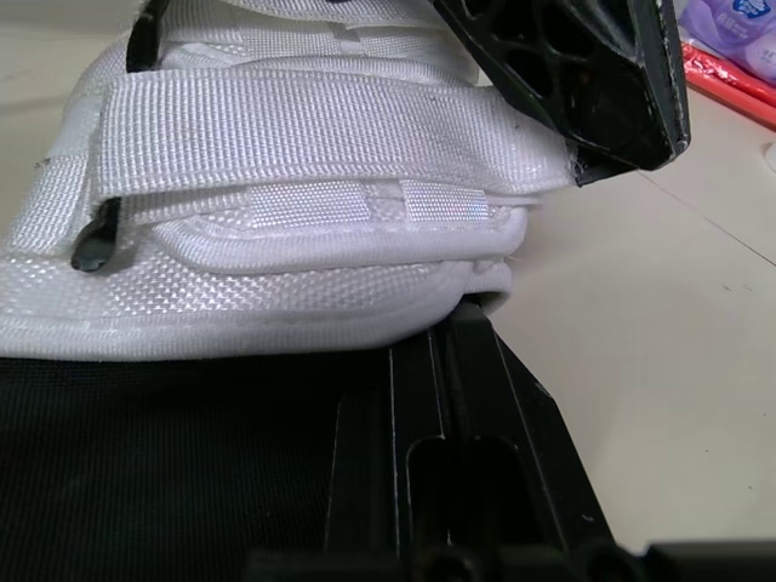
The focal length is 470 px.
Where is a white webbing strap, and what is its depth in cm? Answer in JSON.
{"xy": [178, 130], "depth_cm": 6.9}
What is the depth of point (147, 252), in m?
0.070
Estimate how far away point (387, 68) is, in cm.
9.4
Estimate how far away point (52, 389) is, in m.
0.075
